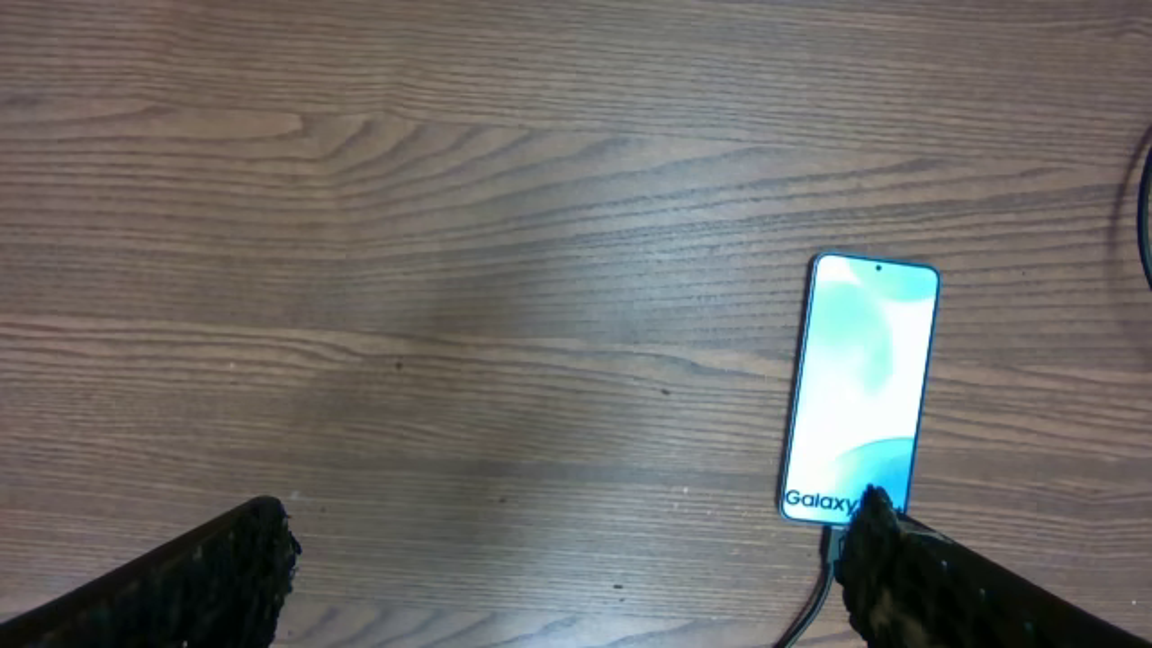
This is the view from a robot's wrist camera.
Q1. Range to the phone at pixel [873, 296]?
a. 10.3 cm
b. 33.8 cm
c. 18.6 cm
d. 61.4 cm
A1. b

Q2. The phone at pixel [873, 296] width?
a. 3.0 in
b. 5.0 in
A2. a

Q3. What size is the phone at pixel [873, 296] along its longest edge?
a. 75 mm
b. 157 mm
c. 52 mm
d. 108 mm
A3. b

